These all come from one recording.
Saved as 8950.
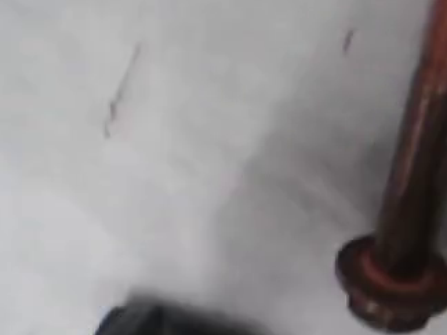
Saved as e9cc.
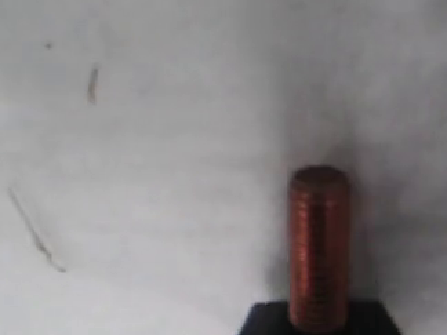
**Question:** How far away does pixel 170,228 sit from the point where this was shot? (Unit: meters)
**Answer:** 0.126

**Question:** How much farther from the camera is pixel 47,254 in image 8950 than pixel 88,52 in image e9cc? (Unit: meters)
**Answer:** 0.056

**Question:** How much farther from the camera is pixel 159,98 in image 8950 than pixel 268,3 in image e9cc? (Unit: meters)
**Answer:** 0.035

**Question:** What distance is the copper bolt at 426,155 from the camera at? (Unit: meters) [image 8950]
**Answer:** 0.104

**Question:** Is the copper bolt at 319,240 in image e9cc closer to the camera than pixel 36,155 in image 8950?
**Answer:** Yes.

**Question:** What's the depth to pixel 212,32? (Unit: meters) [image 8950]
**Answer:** 0.115

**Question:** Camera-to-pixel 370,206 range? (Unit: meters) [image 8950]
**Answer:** 0.124

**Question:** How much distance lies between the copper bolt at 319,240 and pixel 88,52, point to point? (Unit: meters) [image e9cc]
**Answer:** 0.044

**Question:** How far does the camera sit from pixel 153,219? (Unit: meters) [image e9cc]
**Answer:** 0.126

